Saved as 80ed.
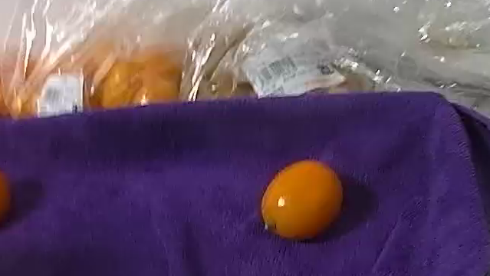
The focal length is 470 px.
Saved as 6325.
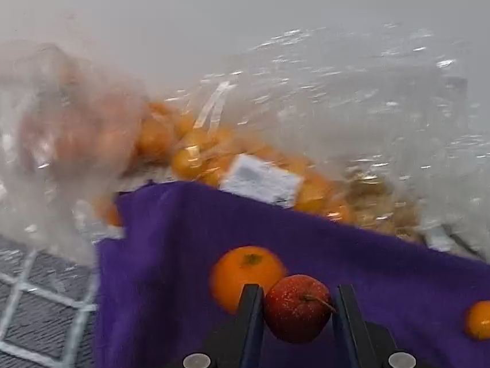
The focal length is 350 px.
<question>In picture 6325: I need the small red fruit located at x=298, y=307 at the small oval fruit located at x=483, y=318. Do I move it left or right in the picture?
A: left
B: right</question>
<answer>B</answer>
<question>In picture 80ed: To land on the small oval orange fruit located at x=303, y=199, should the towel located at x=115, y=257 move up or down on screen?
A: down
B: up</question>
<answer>B</answer>
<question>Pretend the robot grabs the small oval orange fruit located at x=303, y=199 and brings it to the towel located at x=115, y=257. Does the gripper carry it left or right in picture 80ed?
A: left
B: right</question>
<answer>A</answer>
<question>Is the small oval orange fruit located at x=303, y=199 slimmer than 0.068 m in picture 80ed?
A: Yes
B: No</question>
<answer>A</answer>
